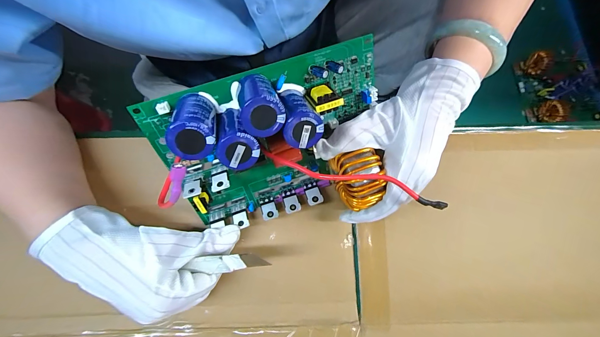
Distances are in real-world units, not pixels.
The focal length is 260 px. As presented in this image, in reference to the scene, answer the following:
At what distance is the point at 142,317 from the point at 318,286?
6.29 inches

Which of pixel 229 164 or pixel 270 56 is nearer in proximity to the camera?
pixel 229 164

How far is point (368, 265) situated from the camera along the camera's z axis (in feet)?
0.90

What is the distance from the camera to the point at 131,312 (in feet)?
0.67

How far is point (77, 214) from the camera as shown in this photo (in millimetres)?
195

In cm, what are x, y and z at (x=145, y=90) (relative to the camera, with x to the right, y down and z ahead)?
(-25.5, -12.9, 42.6)

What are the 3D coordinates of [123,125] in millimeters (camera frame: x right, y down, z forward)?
(-739, -181, 1084)

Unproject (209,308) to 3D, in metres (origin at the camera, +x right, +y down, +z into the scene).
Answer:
(-0.092, 0.142, 0.262)

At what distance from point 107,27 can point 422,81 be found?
274 millimetres

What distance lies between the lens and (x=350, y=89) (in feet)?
0.76

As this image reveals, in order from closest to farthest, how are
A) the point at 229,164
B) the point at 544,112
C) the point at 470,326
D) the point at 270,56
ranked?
the point at 229,164 → the point at 470,326 → the point at 270,56 → the point at 544,112

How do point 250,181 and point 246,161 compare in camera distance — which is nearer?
point 246,161

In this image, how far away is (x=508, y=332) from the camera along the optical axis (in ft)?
0.89

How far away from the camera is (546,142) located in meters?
0.30

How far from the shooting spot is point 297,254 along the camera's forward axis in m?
0.28

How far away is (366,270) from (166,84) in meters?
0.41

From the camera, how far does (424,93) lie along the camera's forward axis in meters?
0.22

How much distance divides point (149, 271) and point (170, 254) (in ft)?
0.06

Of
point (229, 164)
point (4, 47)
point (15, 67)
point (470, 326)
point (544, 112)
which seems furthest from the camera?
point (544, 112)

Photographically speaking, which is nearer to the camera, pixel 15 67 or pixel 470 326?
pixel 15 67

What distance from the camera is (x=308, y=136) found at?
188 mm

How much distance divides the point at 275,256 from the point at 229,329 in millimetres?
82

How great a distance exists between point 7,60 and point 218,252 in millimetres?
242
